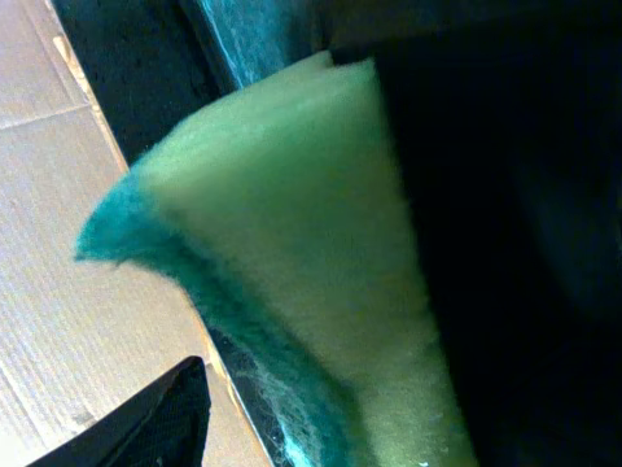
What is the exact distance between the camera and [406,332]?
0.07 m

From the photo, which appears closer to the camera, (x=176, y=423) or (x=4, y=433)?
(x=176, y=423)

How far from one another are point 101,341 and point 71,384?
67mm

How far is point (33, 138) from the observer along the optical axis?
1.817 feet

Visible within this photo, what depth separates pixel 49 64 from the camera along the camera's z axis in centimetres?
55.6

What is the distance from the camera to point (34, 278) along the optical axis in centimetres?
56.3

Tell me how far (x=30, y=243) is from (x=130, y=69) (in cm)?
53.0

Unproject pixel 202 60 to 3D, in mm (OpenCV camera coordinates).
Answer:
(-36, -58, 143)

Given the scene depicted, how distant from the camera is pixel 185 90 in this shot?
0.14 meters

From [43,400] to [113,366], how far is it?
92 millimetres

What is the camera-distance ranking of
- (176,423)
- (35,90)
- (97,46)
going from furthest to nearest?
(35,90) → (97,46) → (176,423)

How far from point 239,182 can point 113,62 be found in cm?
9.6

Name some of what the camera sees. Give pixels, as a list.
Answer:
- sponge (287, 221)

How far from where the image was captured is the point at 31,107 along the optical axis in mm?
551

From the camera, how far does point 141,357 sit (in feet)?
2.03

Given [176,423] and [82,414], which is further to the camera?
[82,414]

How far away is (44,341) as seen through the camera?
0.57 m

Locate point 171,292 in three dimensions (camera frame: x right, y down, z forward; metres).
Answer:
(-0.204, 0.087, 0.627)
